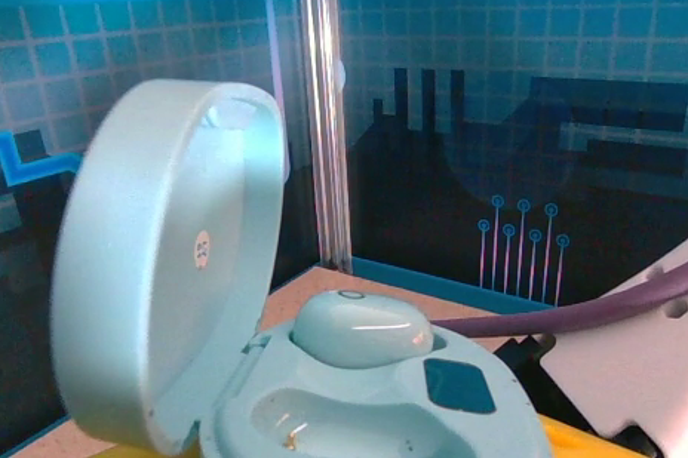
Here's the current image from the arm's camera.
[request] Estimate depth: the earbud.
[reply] 7.8 cm or so.
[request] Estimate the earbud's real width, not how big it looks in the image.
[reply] Maybe 1.1 cm.
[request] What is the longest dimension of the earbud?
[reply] 2.0 cm or so.
